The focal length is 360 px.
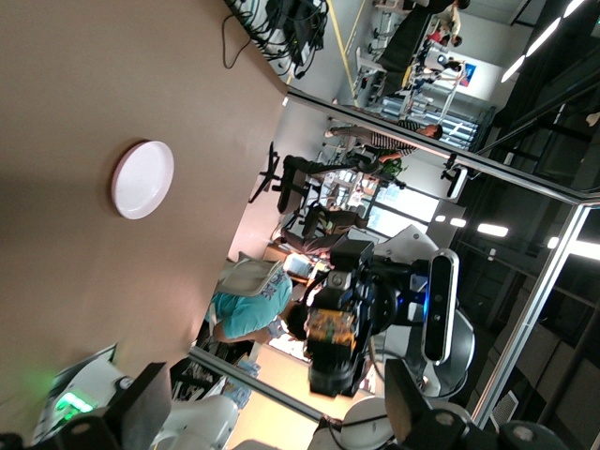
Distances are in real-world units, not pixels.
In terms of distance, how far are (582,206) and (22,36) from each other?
61.67 inches

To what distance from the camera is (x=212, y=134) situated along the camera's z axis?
3.474 feet

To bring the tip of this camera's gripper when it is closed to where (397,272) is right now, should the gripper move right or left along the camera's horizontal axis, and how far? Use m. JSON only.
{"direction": "right", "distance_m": 0.109}

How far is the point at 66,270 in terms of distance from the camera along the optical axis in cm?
72.4

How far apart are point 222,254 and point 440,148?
96.0 cm

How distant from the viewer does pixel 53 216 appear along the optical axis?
645mm

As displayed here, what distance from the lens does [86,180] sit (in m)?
0.685

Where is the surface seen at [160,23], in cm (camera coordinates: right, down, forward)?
(-27.8, -40.1, 70.4)

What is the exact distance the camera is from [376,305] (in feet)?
1.209

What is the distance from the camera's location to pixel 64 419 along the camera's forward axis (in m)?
0.880

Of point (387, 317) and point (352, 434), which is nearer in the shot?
point (387, 317)

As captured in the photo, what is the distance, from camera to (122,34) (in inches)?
24.84

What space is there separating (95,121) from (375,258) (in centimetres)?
56.3

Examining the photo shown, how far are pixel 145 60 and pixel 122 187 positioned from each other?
264 mm

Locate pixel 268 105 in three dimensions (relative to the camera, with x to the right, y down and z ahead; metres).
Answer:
(-0.129, -0.465, 1.365)

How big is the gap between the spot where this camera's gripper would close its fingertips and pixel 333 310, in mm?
150

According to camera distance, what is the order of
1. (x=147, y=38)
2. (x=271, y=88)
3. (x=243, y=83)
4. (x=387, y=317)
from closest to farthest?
(x=387, y=317) < (x=147, y=38) < (x=243, y=83) < (x=271, y=88)

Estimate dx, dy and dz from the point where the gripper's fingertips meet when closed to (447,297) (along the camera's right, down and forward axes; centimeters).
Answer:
(15.0, 0.4, 18.5)

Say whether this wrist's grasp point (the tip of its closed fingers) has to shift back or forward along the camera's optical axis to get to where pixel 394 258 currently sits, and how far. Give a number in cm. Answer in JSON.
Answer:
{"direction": "forward", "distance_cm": 26.3}

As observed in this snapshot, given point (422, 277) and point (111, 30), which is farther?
point (111, 30)

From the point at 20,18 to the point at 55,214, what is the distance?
313 millimetres

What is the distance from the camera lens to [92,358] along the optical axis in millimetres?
932

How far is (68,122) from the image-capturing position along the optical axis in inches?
23.66

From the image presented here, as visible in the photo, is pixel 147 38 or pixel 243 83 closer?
pixel 147 38

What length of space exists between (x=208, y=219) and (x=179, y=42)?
0.619 m

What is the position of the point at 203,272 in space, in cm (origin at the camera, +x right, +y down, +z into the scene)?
(-38.6, 16.9, 141.7)

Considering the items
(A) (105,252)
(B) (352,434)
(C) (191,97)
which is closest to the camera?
(B) (352,434)
